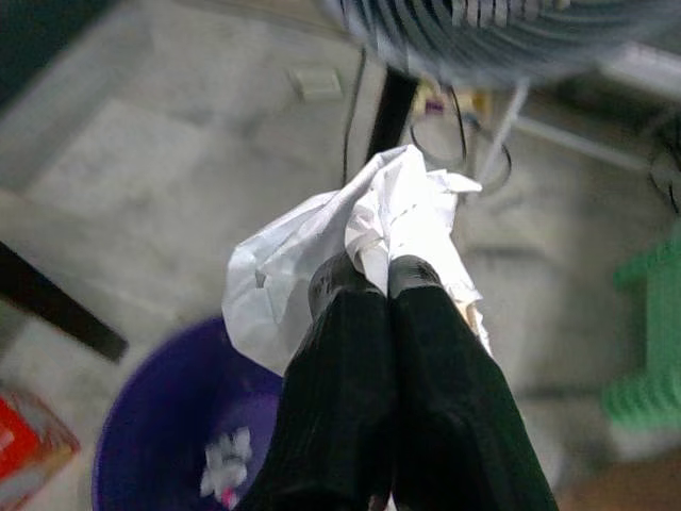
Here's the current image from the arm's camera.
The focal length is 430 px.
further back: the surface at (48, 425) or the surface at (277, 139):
surface at (277, 139)
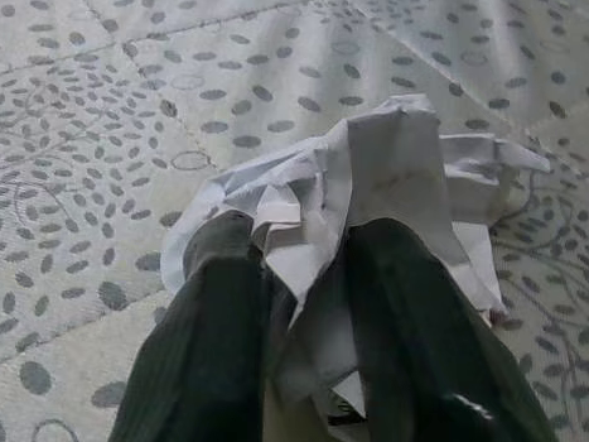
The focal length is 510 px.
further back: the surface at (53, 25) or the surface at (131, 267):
surface at (53, 25)
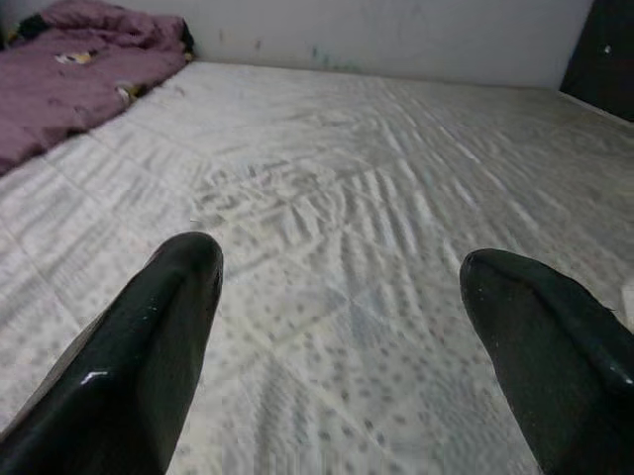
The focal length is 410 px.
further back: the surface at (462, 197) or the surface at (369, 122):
surface at (369, 122)
